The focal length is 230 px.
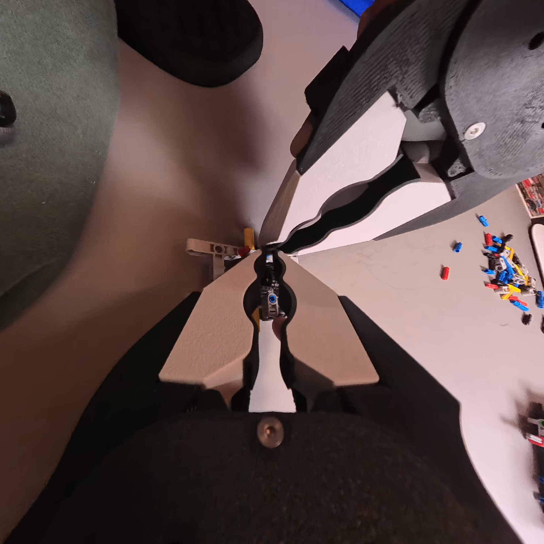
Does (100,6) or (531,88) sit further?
(100,6)

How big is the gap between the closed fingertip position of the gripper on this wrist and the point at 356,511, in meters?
0.127

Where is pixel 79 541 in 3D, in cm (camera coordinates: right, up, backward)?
(-3.1, -4.3, -3.6)

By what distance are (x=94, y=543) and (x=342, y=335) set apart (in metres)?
0.070

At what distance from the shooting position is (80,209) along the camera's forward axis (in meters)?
0.126

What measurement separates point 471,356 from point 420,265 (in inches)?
4.07

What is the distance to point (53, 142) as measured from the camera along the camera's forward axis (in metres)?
0.117

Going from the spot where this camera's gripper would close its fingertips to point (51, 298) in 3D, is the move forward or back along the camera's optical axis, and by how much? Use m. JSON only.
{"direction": "back", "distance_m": 0.025}

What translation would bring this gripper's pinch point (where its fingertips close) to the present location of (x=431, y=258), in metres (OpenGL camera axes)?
(0.172, 0.000, -0.094)

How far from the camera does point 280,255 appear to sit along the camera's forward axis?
0.125 meters

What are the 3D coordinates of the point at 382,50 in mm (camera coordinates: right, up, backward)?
(33, 66, -68)

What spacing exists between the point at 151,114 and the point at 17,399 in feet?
0.652

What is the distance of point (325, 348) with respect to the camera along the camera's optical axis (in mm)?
73

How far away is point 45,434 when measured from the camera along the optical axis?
11.3 cm

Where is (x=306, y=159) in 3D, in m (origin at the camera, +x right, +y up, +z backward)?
(0.014, 0.047, -0.095)

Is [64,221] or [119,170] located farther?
[119,170]

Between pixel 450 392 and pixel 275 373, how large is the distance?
173 millimetres

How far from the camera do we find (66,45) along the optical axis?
4.71 inches

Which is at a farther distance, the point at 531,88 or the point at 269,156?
the point at 269,156

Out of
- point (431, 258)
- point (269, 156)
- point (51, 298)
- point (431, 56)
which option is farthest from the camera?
point (431, 258)

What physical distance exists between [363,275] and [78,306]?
21.0cm

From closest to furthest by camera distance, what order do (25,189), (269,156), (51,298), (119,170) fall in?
(25,189)
(51,298)
(119,170)
(269,156)

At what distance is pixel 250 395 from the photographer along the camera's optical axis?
0.150 metres

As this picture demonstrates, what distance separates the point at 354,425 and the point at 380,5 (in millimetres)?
141

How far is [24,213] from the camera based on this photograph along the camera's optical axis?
10.2 centimetres

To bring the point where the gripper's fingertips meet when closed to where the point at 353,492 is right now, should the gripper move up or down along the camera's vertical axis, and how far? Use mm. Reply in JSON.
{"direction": "down", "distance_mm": 54}

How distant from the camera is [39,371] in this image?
0.389ft
